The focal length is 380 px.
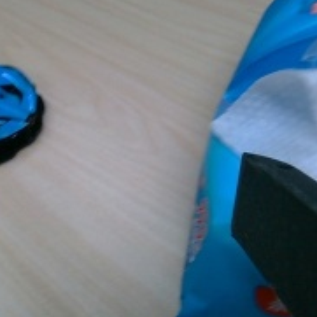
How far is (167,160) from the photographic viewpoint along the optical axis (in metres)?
0.231

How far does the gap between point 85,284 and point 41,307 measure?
2.2cm

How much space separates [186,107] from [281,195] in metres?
0.181

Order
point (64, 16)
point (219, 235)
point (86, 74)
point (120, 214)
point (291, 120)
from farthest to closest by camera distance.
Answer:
point (64, 16), point (86, 74), point (120, 214), point (291, 120), point (219, 235)

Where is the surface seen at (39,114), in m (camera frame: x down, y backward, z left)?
(-0.028, -0.236, 0.076)

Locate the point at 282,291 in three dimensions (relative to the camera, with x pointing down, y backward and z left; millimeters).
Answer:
(27, -86, -25)

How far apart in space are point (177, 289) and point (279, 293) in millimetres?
100

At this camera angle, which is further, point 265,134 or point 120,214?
point 120,214

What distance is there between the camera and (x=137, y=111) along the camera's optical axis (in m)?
0.256

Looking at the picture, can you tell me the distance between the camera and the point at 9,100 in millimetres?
225

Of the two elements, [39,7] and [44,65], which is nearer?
[44,65]

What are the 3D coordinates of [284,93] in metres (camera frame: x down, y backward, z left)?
(-0.024, -0.154, -0.045)

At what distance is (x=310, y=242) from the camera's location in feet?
0.255

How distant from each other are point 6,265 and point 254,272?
0.374 ft

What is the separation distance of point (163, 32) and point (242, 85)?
148 mm

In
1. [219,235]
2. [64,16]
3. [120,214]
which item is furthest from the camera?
[64,16]

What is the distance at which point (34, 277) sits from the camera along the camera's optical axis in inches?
6.87

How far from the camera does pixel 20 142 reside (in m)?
0.222

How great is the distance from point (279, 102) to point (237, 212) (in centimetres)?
7.1

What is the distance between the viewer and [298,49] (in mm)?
205

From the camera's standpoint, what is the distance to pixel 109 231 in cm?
19.6

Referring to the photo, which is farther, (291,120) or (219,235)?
(291,120)

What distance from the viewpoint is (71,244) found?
0.189 metres
